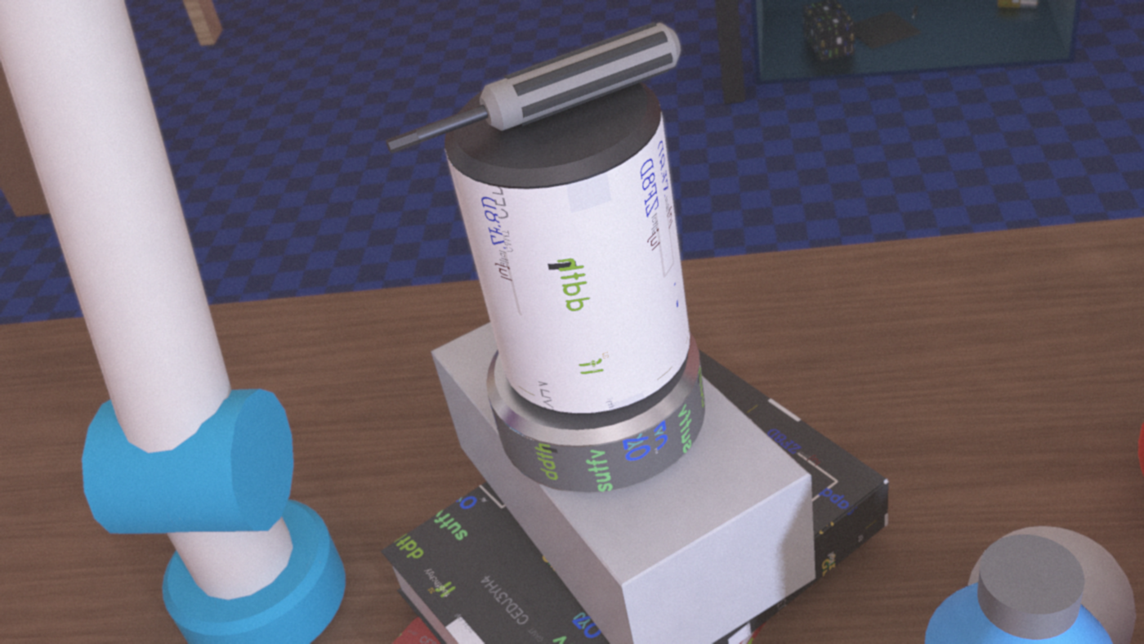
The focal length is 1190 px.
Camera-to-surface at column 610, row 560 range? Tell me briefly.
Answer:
434 millimetres, roughly.
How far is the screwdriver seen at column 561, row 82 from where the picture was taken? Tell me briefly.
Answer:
387 millimetres from the camera.
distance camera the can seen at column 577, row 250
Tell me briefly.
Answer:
Around 389 millimetres.
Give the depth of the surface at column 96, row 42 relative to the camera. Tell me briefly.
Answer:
Roughly 425 millimetres from the viewpoint.
